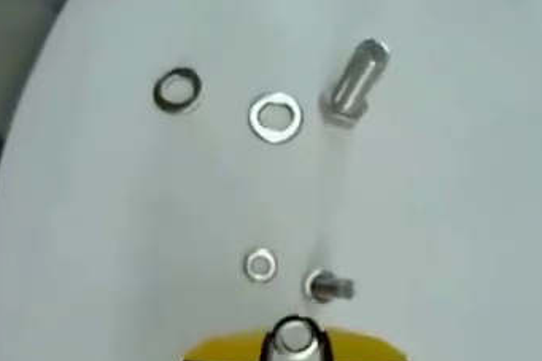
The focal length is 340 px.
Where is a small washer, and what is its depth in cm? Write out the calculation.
Position in the image: (278, 97)
Edge pixels: (258, 99), (293, 134)
Apparent size = sqrt((293 - 258)^2 + (134 - 99)^2) = 49 px
Actual size ≈ 3.3 cm
Depth = focal length * actual size / apparent size = 340 * 3.3 / 49 = 22.9 cm
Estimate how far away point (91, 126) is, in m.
0.20
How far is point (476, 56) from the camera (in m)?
0.26
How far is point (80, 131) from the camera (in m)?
0.20
